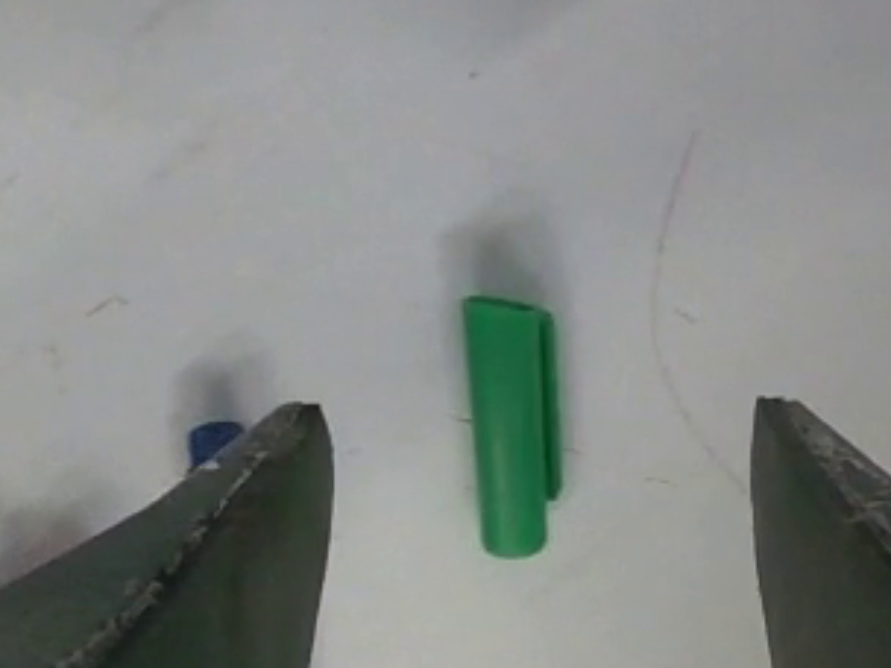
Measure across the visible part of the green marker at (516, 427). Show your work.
True size ≈ 4.1 cm
Edge pixels: (506, 300), (527, 554)
Size in the image = sqrt((527 - 506)^2 + (554 - 300)^2) = 255 px
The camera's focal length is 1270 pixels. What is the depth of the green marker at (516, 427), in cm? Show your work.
Depth = focal length * true size / size in the image = 1270 * 4.1 / 255 = 20.4 cm
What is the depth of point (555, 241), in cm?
19.7
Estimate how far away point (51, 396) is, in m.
0.19
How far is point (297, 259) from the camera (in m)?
0.19
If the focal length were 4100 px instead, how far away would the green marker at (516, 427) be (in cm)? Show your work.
Depth = focal length * true size / size in the image = 4100 * 4.1 / 255 = 65.9 cm
